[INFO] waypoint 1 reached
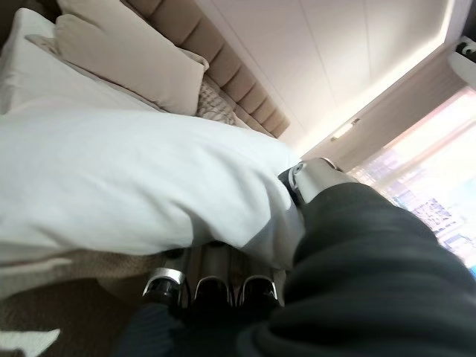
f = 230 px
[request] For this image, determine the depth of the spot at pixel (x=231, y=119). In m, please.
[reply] 1.30 m
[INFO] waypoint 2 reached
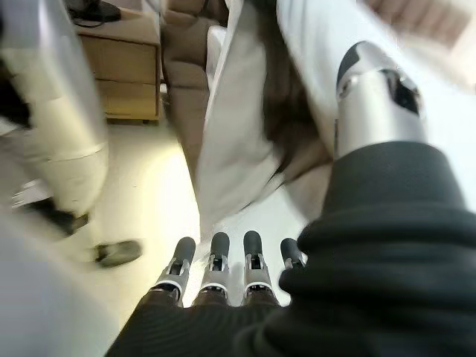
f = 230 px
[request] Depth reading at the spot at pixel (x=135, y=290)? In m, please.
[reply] 0.55 m
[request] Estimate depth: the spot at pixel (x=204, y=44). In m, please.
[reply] 1.04 m
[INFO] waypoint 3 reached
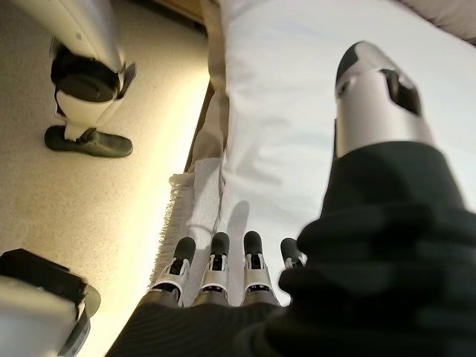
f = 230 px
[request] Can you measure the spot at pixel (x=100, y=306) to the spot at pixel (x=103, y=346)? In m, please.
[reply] 0.06 m
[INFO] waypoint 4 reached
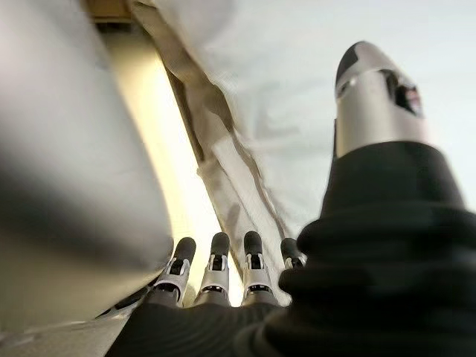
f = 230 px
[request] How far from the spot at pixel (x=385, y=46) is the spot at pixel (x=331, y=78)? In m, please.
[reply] 0.10 m
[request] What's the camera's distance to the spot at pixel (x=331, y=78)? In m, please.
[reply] 0.28 m
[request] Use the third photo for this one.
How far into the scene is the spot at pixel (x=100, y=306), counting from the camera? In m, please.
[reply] 0.42 m
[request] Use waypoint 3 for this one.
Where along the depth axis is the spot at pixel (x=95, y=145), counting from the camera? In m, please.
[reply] 0.51 m
